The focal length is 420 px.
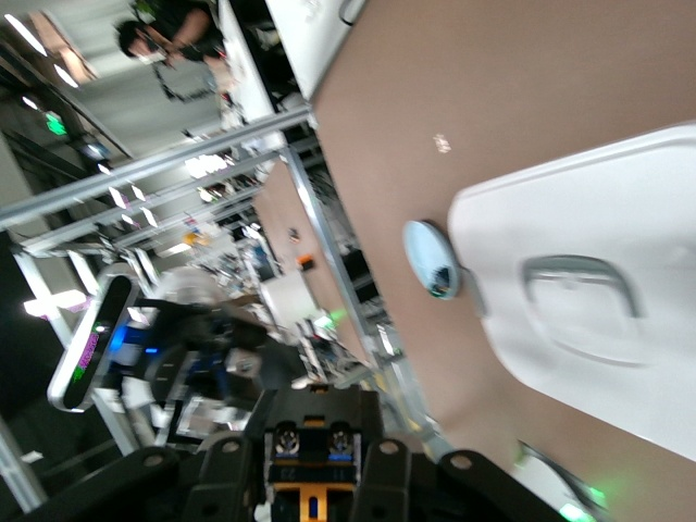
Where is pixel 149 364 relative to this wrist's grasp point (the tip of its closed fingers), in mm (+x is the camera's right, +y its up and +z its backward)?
(-121, -7, -110)

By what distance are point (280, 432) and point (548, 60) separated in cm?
49.2

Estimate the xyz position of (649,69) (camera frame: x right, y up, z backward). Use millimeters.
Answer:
(264, 171, -368)

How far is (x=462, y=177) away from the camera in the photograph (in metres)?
0.700

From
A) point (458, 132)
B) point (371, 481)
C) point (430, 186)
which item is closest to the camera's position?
point (371, 481)

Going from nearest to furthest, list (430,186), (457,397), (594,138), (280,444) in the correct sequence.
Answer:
(280,444) < (594,138) < (430,186) < (457,397)

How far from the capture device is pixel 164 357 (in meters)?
0.268

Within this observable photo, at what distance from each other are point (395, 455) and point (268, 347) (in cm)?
20.5

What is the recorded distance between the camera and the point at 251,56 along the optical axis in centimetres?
209.3

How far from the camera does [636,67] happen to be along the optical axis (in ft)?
1.239

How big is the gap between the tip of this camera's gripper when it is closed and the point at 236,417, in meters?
0.113

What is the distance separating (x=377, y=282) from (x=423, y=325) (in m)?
0.279

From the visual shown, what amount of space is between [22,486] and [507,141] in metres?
1.537

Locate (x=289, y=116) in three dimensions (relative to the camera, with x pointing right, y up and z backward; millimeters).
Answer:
(-188, 449, -1293)

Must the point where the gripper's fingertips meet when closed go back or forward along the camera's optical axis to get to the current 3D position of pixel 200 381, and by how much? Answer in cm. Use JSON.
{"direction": "forward", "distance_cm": 10.1}

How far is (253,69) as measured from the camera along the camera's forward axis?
2086mm

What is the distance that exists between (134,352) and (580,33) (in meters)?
0.489

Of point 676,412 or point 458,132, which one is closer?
point 676,412

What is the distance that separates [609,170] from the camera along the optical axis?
26.2 centimetres

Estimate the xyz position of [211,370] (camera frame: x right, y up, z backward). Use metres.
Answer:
(-0.089, -0.069, -0.269)

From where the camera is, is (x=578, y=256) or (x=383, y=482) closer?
(x=383, y=482)

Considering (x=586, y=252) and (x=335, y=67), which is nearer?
(x=586, y=252)

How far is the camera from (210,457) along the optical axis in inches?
4.44

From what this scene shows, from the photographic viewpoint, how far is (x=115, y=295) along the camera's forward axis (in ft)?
0.989

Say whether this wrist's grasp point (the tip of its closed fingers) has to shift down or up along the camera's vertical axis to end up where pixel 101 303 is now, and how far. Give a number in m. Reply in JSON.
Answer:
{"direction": "up", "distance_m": 0.031}

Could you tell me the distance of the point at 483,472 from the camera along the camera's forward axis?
10.5 centimetres

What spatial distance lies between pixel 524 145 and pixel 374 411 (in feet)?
1.639
